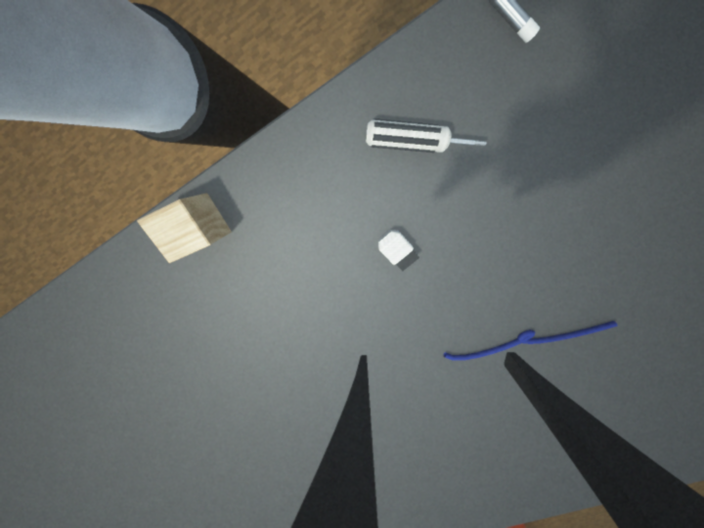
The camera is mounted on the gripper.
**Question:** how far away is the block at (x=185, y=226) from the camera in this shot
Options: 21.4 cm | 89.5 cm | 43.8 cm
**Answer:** 21.4 cm

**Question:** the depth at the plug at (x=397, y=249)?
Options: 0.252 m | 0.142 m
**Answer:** 0.252 m

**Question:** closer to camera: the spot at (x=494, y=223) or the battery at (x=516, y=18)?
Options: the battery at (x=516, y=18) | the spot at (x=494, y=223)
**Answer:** the battery at (x=516, y=18)

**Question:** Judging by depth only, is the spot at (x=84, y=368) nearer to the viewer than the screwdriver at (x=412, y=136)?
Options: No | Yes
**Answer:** No

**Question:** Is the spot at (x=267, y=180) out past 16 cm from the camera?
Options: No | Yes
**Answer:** Yes

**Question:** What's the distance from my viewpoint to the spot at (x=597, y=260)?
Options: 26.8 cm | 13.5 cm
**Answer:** 26.8 cm

